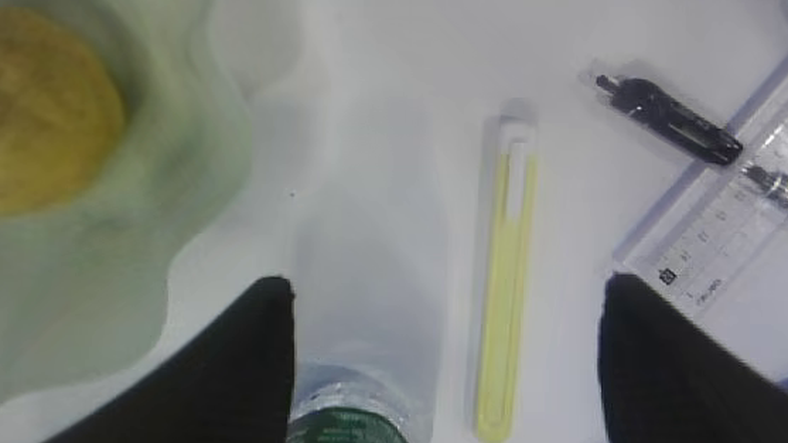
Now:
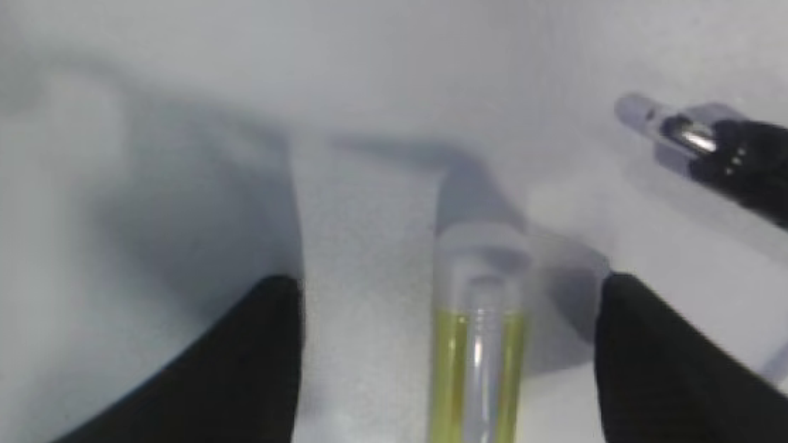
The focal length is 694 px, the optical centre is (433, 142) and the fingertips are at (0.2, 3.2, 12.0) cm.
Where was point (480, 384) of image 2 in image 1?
[515, 185]
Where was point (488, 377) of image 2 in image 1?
[519, 182]
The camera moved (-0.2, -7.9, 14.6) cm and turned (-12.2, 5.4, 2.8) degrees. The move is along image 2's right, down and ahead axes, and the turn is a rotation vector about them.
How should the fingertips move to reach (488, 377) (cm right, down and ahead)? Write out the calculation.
In image 1: (519, 182)
Lens distortion: small
With the camera's turn undone = (519, 182) rotated by (12.2, -5.4, -2.8) degrees = (452, 31)
Disparity in y = 31 − 377 = -346 px
Pixels from centre = 31 − 142 = -111 px
Depth = (focal length × move down − pixels from centre × move ahead) ÷ disparity = (694 × (-7.9) − (-111) × 14.6) ÷ (-346) = (-5482.6 − (-1620.6)) ÷ (-346) = -3862 ÷ (-346) = 11.2 cm
Right of the camera = (x − centre x) × depth ÷ focal length = (488 − 433) × 11.2 ÷ 694 = 0.9 cm
Down from the camera = (y − centre y) × depth ÷ focal length = (377 − 142) × 11.2 ÷ 694 = 3.8 cm
Offset = (right, down, depth) − fingertips = (0.9, 3.8, 11.2) − (0.2, 3.2, 12.0) = (0.7, 0.6, -0.8) cm
Would closing now pinch that exact spot? yes
